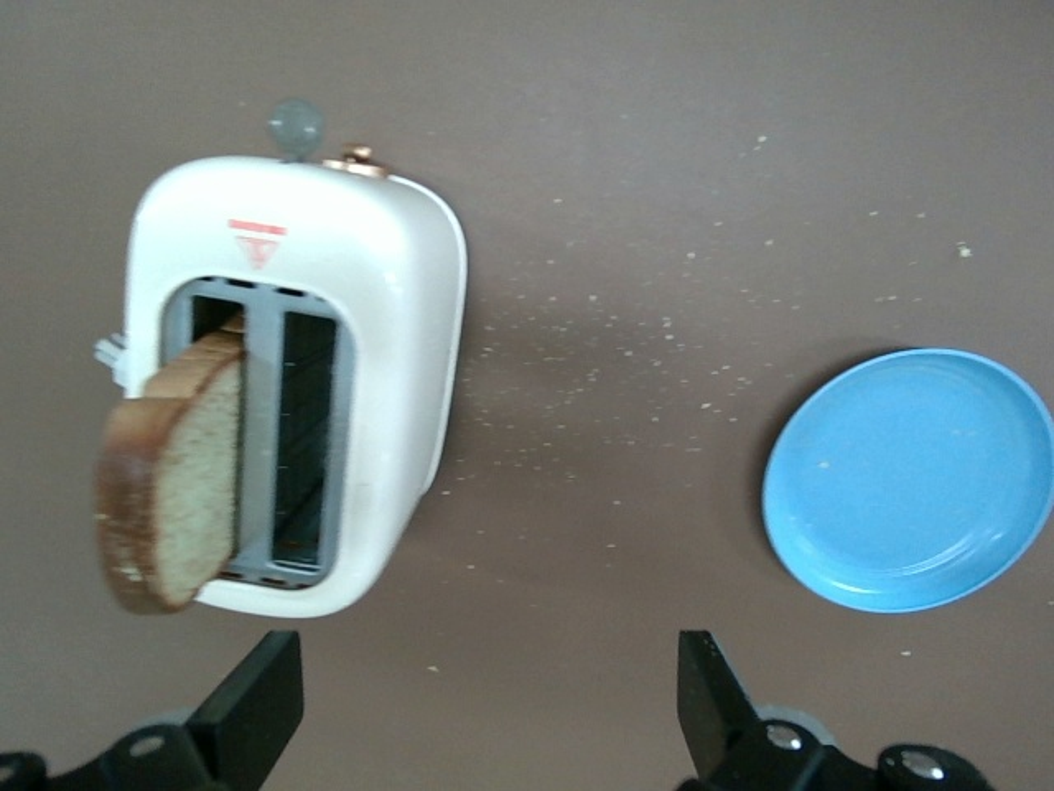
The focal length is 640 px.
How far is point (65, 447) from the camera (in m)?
0.474
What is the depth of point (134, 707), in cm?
54.4
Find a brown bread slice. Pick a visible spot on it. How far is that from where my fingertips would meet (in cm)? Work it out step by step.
Where the fingertips would meet: at (492, 643), depth ≈ 16.4 cm
Brown bread slice: at (173, 495), depth ≈ 24.4 cm
Ahead = object depth - fingertip depth = 24.4 - 16.4 = 8.0 cm
Right of the fingertips ≈ -12.8 cm
Down from the fingertips ≈ -2.6 cm
Straight-line distance = sqrt(ahead^2 + right^2 + down^2) = sqrt(8.0^2 + (-12.8)^2 + (-2.6)^2) = 15.3 cm
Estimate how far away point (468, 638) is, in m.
0.513
